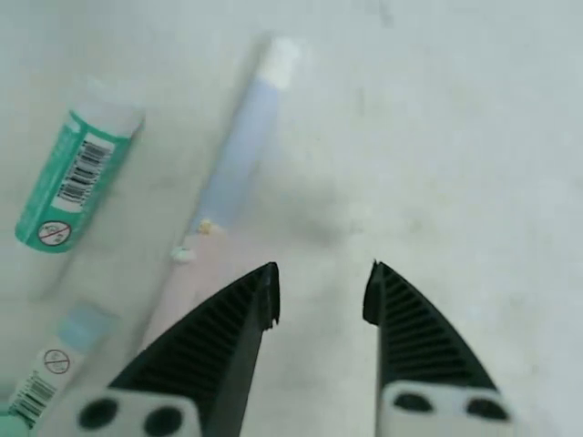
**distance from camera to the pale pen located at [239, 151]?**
14.6 centimeters

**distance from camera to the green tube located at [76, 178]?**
13.8 centimeters

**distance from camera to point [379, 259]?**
15.0 centimeters

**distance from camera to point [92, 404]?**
7.4 centimeters

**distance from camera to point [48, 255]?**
14.6 centimeters

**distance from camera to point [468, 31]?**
13.3 centimeters

